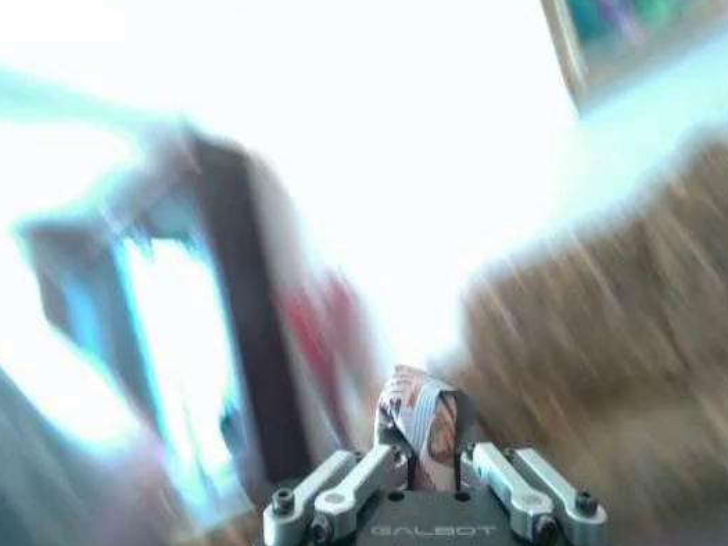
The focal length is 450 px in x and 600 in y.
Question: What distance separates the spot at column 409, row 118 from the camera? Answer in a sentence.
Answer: In camera coordinates, the spot at column 409, row 118 has a depth of 2.33 m.

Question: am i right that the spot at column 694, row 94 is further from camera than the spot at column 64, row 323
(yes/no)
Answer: No

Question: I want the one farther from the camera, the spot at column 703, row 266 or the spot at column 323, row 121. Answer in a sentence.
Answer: Depth comparison of the spot at column 703, row 266 and the spot at column 323, row 121: the farther is the spot at column 323, row 121.

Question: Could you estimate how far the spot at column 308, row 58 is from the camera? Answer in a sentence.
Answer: From the viewpoint of this photo, the spot at column 308, row 58 is 2.68 m away.

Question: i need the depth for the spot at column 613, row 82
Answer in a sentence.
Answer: Along the camera's viewing axis, the spot at column 613, row 82 is 1.84 m out.

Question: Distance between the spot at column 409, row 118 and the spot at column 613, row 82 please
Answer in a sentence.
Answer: The segment joining the spot at column 409, row 118 and the spot at column 613, row 82 has a length of 0.95 m.

